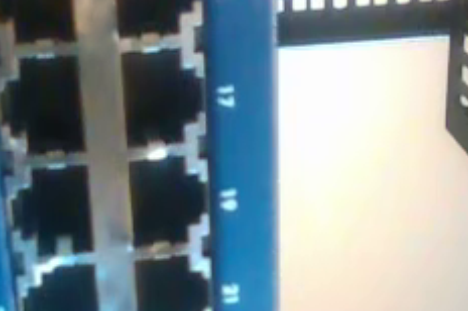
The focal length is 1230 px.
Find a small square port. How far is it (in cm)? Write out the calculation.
Location: (166, 190)
Edges: (165, 160), (171, 243)
Apparent size = sqrt((171 - 165)^2 + (243 - 160)^2) = 83 px
True size: about 1.1 cm
Distance from the camera = focal length * true size / apparent size = 1230 * 1.1 / 83 = 16.3 cm
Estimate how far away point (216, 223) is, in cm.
16.3
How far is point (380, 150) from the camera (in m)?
2.496
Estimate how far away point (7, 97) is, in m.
0.151
